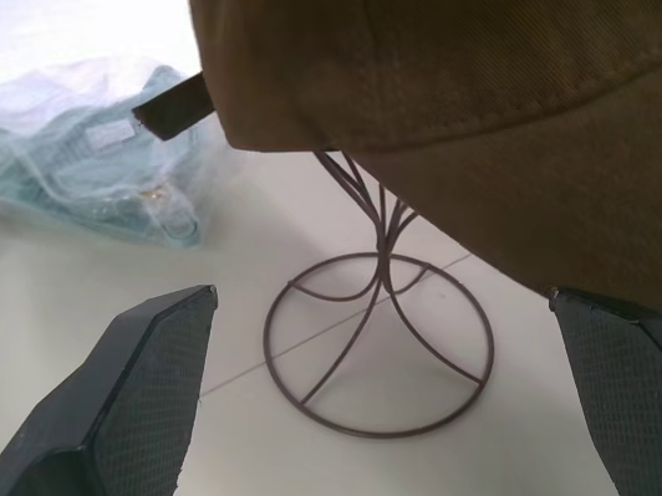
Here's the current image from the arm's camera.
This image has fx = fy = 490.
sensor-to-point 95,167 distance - 423 mm
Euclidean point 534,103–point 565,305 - 41 mm
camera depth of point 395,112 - 106 mm
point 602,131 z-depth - 98 mm
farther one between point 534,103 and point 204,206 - Point 204,206
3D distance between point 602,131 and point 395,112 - 42 mm
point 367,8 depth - 99 mm
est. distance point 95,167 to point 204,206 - 97 mm
